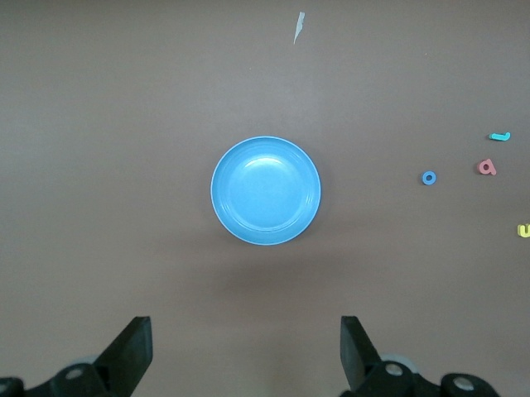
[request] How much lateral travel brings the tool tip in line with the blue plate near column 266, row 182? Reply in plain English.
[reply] It's 0.3 inches to the right.
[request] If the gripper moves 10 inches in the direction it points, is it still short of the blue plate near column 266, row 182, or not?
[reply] yes
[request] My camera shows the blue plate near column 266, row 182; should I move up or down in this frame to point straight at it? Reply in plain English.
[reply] Head up to aim at the blue plate near column 266, row 182.
